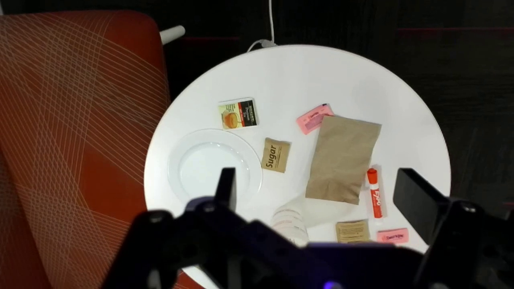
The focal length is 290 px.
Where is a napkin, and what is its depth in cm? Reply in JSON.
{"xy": [348, 135], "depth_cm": 53.1}
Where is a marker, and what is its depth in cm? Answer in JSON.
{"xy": [372, 171], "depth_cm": 54.7}
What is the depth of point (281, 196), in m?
0.587
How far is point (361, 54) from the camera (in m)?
1.197
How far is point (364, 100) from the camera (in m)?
0.512
